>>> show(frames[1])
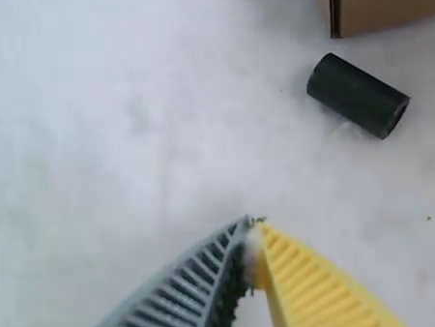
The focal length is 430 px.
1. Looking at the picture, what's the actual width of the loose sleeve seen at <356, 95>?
About 19 millimetres across.
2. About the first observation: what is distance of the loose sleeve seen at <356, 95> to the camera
I'd estimate 163 millimetres.
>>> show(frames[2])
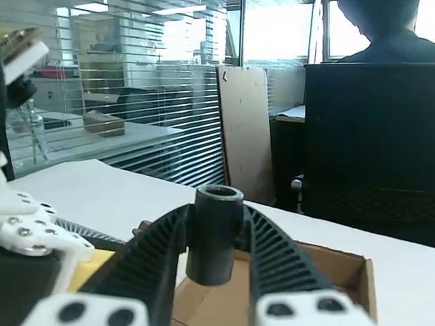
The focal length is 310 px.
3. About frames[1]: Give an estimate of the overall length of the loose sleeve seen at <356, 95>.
38 millimetres.
